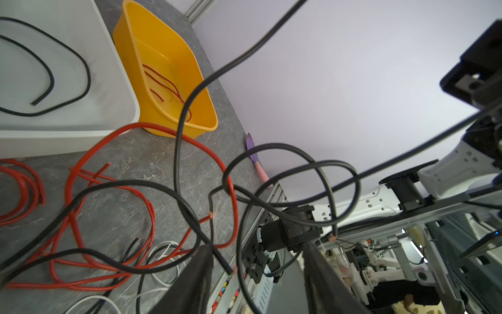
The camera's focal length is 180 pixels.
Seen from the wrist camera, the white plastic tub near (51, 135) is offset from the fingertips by 7 in to the left.
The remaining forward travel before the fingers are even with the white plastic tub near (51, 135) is 3 in.
